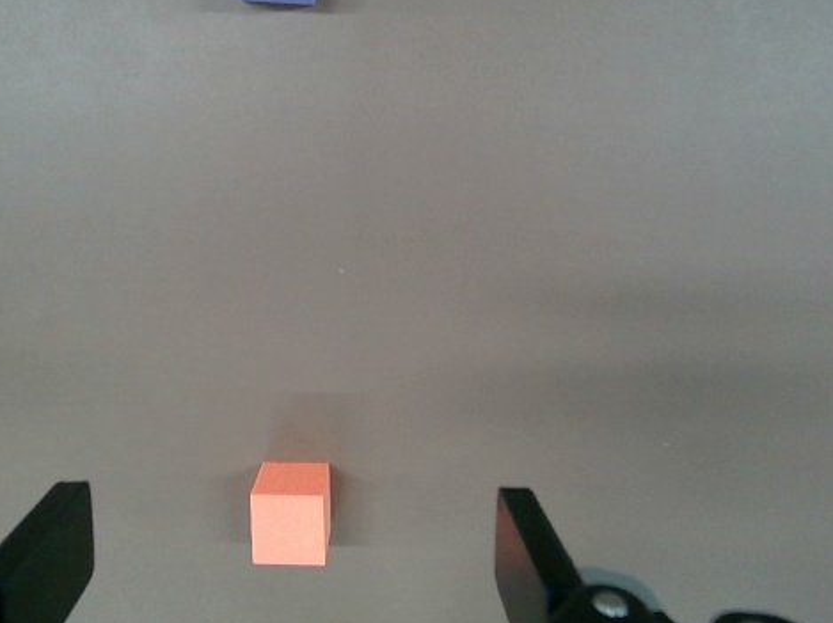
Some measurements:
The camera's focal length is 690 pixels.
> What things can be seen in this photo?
An orange block, part of a blue object, black gripper fingers, a grey surface
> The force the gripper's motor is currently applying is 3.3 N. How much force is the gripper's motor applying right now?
3.3 N
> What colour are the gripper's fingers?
The gripper's fingers are black.
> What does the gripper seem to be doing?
It seems to be getting ready to pick up the small block between its open fingers.
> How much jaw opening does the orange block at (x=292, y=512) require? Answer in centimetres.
6.7 cm
